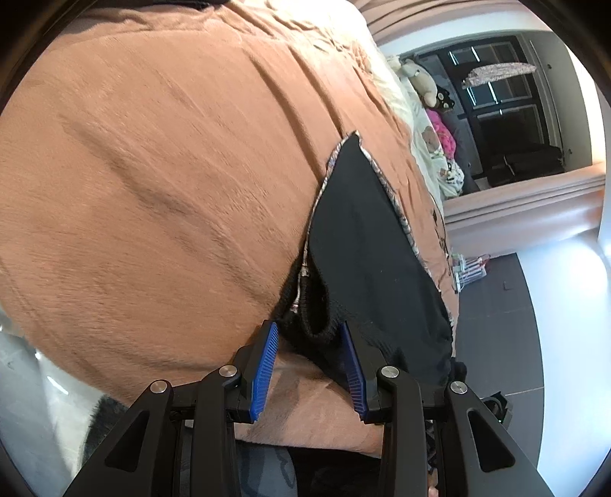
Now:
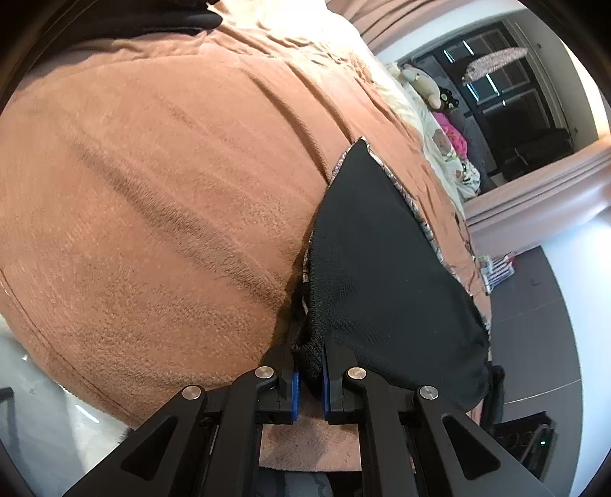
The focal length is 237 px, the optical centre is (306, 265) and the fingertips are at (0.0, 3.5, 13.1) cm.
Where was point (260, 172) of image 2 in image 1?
[249, 158]
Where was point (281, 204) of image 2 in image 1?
[266, 191]
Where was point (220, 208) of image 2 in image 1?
[210, 192]
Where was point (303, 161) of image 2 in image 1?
[291, 149]
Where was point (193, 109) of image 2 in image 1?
[192, 89]
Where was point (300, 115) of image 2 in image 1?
[294, 102]
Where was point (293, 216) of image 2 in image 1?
[276, 204]
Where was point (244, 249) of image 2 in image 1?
[228, 234]
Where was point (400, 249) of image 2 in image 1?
[376, 242]
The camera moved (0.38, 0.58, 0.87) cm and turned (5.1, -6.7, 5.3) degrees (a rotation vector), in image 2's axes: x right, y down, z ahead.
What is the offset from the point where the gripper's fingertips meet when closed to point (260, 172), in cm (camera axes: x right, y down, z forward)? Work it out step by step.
Match in image 1: (249, 158)
Lens distortion: too large to triangulate
Depth ≈ 14.7 cm
Right of the camera ≈ -3.1 cm
Down from the camera ≈ -6.2 cm
Offset = (right, down, depth) - fingertips = (-3.1, -6.2, 14.7) - (0.0, 3.5, 13.1) = (-3.1, -9.7, 1.6) cm
Between the fingers? no
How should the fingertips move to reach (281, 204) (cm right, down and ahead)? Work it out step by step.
Match in image 1: (266, 191)
Lens distortion: too large to triangulate
Depth ≈ 15.0 cm
Right of the camera ≈ -1.7 cm
Down from the camera ≈ -4.0 cm
Offset = (right, down, depth) - fingertips = (-1.7, -4.0, 15.0) - (0.0, 3.5, 13.1) = (-1.7, -7.5, 1.9) cm
Between the fingers? no
